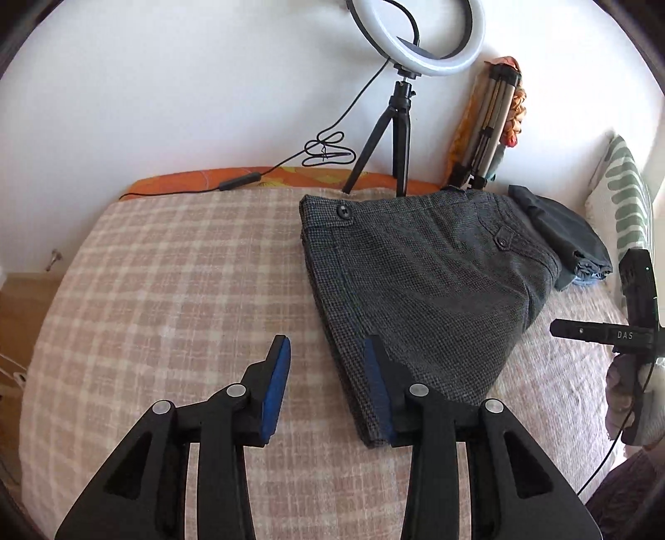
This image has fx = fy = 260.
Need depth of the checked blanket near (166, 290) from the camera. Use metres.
0.226 meters

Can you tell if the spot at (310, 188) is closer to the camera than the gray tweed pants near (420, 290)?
nope

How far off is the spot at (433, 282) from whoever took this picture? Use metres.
0.244 meters

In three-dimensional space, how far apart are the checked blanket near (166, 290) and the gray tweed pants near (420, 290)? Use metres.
0.259 meters

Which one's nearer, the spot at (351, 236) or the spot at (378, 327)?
the spot at (378, 327)

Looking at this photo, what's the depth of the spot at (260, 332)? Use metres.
0.213 meters

